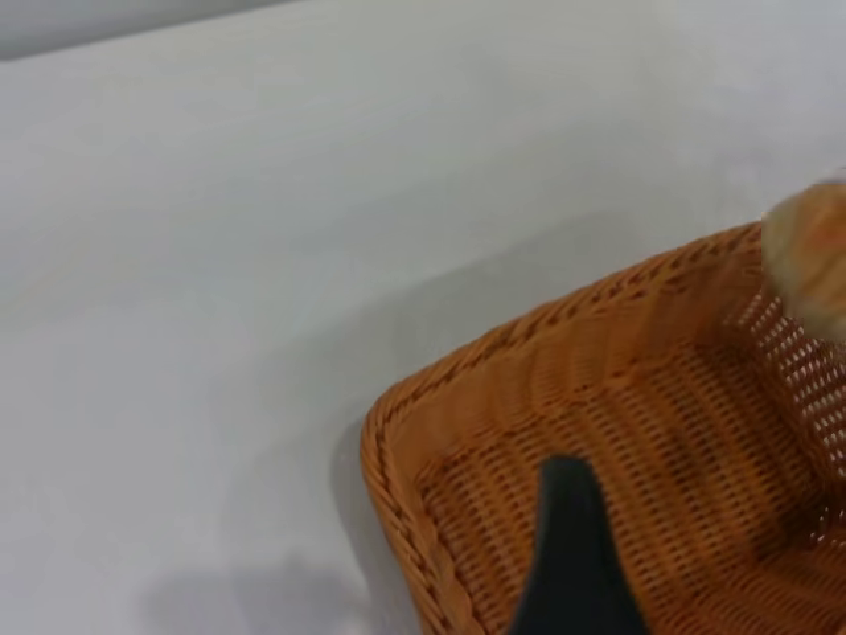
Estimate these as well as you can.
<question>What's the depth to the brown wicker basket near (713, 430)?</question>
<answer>The brown wicker basket near (713, 430) appears at a camera distance of 0.475 metres.</answer>
